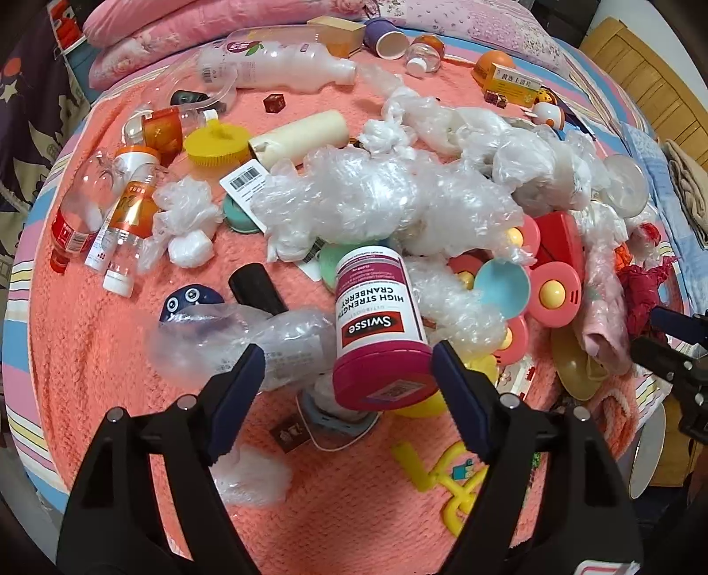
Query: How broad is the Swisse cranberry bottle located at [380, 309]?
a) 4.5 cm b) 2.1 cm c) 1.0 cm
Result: a
